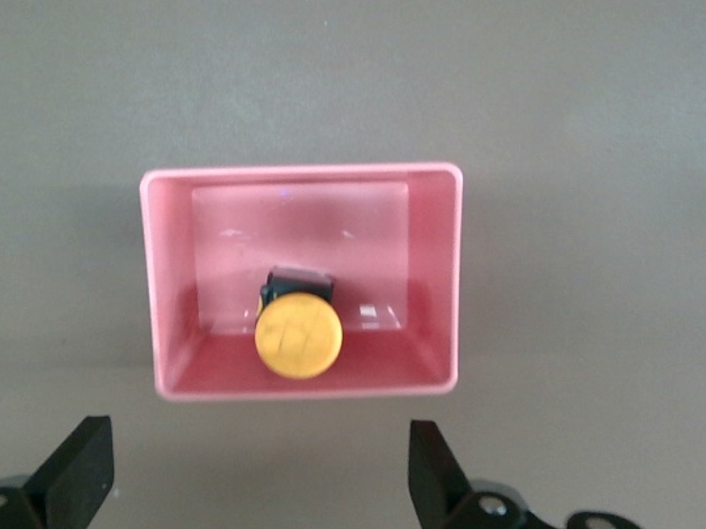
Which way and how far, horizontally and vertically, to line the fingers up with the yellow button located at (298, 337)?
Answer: 1.1 cm to the right, 1.3 cm up
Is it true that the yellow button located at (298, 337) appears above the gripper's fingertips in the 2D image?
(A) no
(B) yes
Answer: (B)
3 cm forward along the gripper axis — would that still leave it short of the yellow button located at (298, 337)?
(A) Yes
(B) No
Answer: (A)
